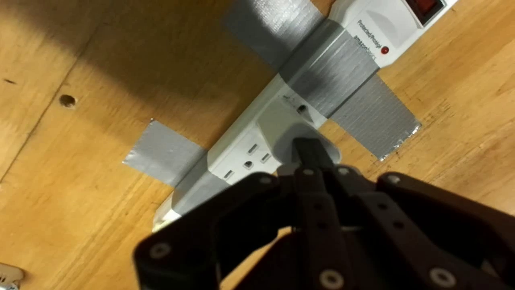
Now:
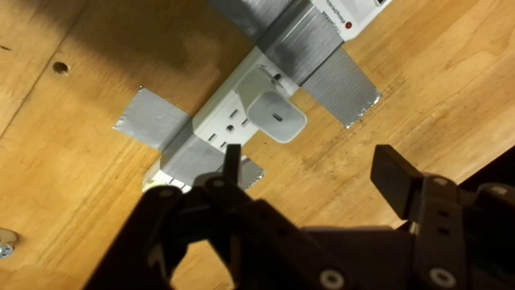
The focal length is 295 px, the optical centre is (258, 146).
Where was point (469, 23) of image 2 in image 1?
out of view
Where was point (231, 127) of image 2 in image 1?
[249, 163]
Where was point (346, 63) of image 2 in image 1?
[380, 90]
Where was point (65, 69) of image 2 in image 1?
[72, 102]
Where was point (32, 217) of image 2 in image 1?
[39, 254]
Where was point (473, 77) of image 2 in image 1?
out of view
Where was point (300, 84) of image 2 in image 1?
[327, 116]
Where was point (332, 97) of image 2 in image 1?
[363, 127]
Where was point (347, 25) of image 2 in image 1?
[383, 51]
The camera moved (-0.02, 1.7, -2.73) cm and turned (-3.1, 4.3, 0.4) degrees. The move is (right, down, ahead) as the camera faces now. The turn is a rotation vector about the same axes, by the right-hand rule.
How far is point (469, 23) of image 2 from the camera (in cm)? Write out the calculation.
Same point in image 1: out of view, so can't triangulate
Depth ≈ 26.7 cm
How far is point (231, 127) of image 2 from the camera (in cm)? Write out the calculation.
Same point in image 1: (249, 163)
Lens distortion: small
Corrected for the turn = (249, 163) rotated by (3.1, -4.3, -0.4) degrees = (227, 147)
Parallax in y = 147 - 127 = 20 px
Pixels from centre = 147 - 146 = 1 px
Depth = (focal length × move down - pixels from centre × move ahead) / parallax = (295 × 1.7 - 1 × (-2.73)) / 20 = (501.5 - (-2.73)) / 20 = 504.23 / 20 = 25.2 cm
